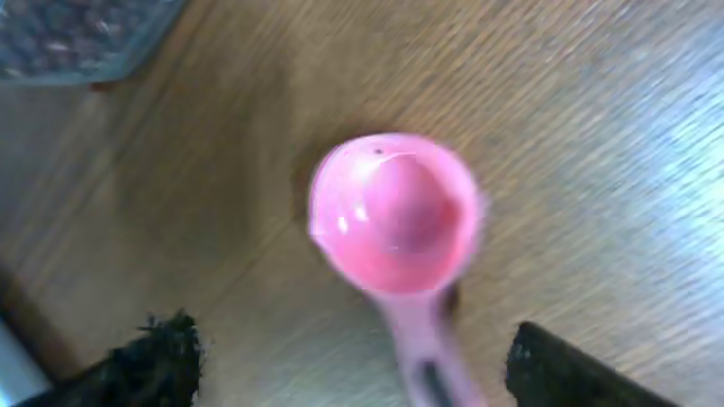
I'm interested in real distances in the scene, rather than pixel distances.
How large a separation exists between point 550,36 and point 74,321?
0.24 metres

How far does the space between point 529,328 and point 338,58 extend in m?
0.10

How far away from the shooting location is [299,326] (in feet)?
0.47

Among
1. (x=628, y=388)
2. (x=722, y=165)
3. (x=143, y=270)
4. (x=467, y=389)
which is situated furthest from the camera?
(x=143, y=270)

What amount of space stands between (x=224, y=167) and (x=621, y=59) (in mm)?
131

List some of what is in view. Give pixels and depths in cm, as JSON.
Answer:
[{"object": "empty pink plastic scoop", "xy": [394, 215], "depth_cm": 11.1}]

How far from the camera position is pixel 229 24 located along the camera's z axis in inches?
5.09

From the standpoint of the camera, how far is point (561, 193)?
4.23 inches

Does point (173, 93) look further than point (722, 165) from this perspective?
Yes

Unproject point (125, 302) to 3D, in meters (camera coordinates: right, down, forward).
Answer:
(-0.109, 0.047, 0.171)

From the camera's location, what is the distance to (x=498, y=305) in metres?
0.12

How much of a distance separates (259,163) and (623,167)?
0.12m

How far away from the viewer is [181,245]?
0.504 feet

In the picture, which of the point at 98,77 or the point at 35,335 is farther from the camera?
the point at 35,335

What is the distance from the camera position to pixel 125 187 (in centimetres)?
15.7

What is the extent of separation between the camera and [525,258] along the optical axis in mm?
114

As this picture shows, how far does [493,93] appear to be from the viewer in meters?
0.11

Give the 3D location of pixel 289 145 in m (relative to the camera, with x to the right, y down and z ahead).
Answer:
(-0.025, -0.021, 0.131)
